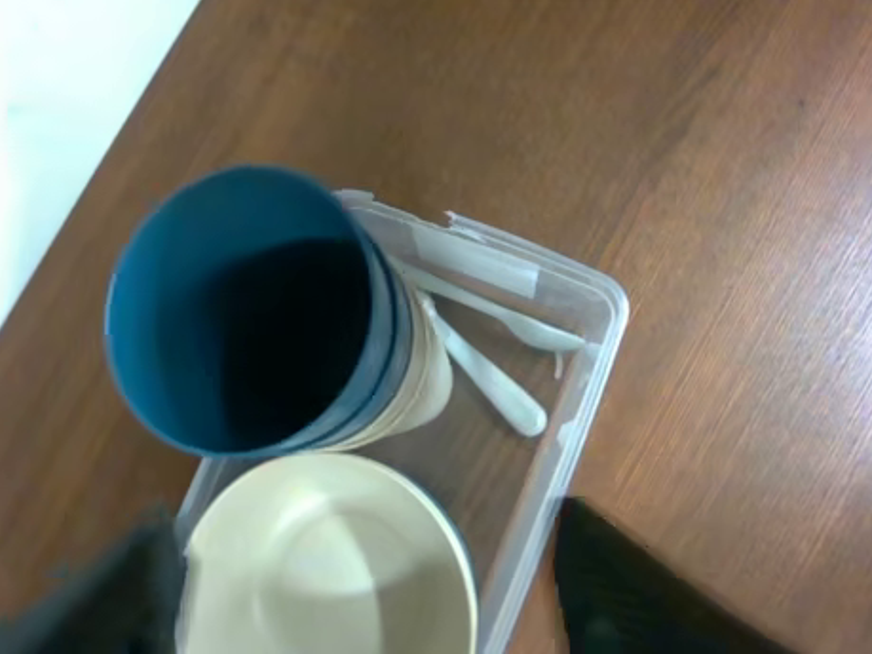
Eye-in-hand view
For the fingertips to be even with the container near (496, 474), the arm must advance 25.0 cm.
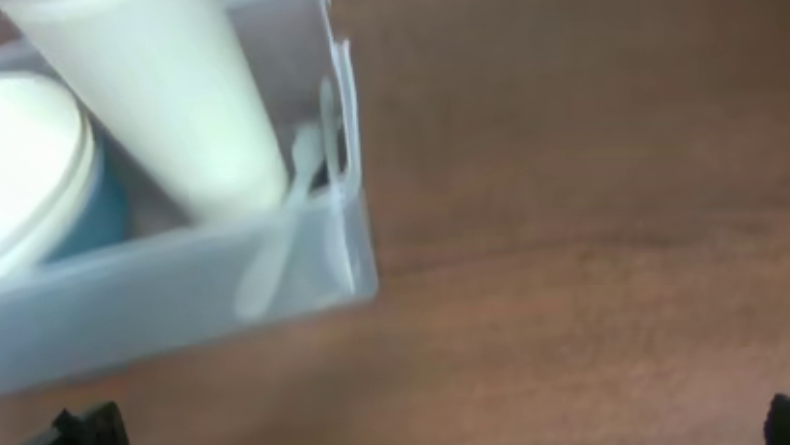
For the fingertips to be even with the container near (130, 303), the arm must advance 17.1 cm.
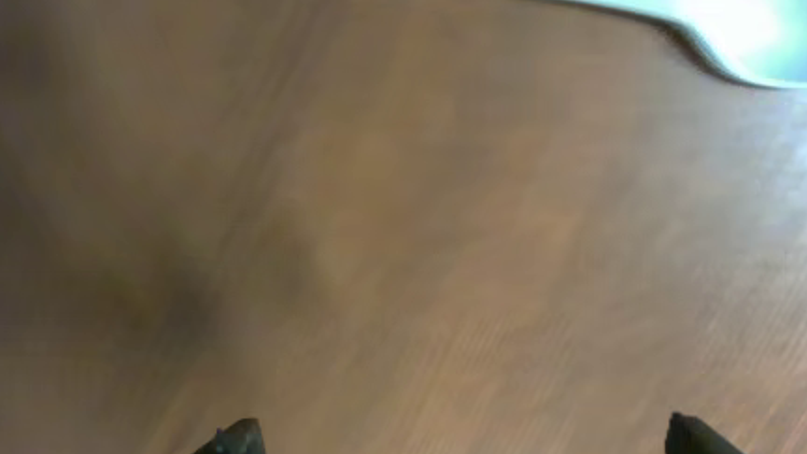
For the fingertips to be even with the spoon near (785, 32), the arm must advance 12.2 cm.
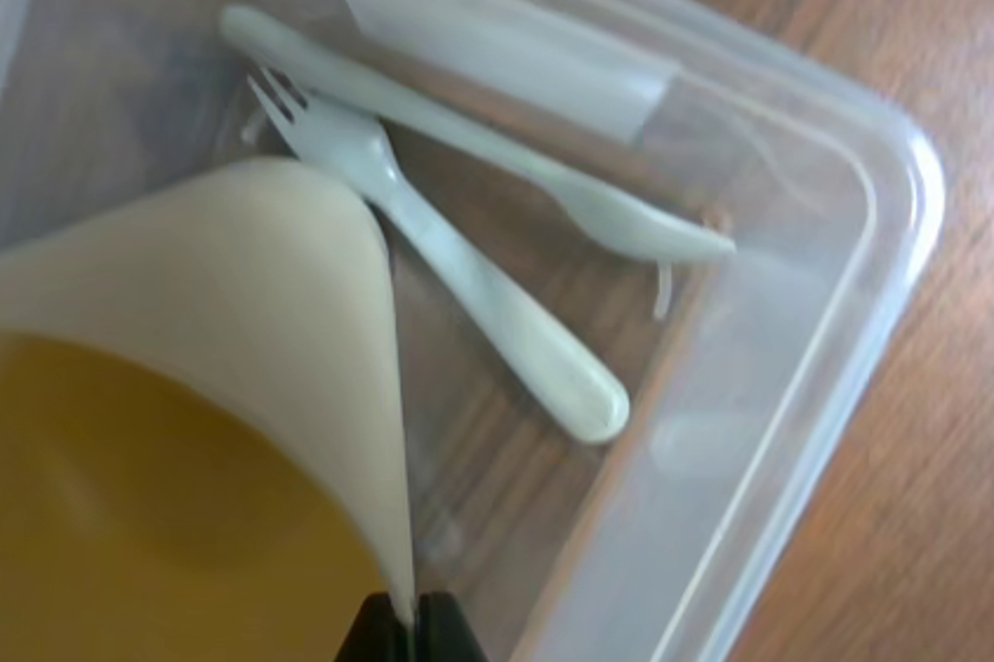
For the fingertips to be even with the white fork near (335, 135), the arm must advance 17.0 cm.
